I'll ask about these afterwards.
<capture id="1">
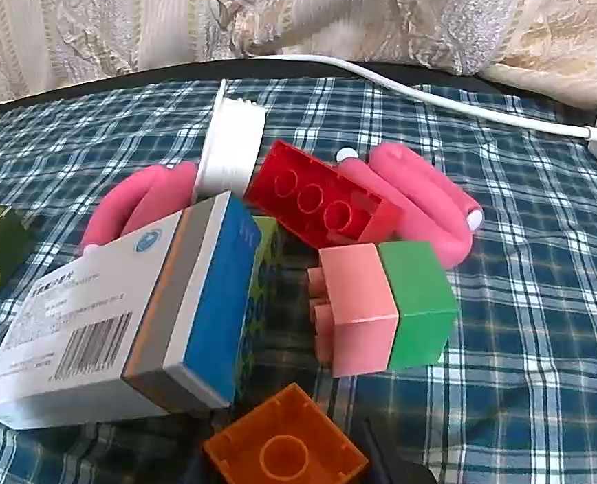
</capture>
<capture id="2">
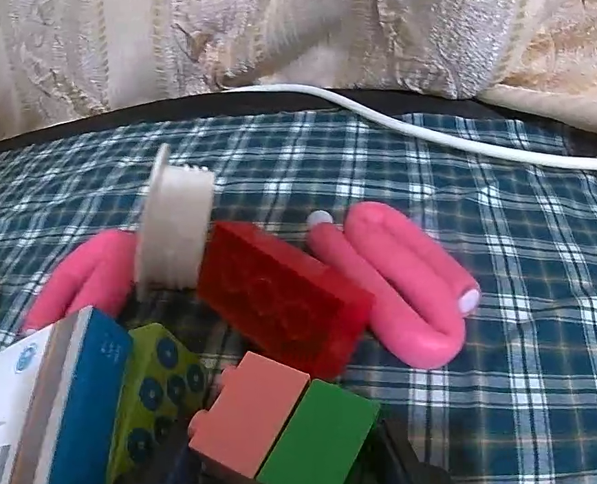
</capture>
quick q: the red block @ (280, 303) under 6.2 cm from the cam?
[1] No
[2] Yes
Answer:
1
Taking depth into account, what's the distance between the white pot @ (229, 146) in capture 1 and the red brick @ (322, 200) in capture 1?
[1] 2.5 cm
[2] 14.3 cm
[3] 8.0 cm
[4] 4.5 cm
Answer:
4
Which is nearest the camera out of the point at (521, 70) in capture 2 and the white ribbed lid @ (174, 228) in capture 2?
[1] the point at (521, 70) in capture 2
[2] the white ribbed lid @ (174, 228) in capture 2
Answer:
2
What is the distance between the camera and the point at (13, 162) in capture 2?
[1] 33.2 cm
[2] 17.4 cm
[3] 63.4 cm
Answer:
1
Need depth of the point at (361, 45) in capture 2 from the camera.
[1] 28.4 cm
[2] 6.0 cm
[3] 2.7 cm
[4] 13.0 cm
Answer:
1
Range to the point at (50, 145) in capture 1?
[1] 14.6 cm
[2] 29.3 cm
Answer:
2
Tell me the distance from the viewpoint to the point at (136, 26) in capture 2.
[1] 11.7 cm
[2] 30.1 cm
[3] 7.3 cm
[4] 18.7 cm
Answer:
2
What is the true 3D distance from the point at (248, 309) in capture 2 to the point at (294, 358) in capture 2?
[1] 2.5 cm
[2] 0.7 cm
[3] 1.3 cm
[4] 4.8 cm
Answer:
1
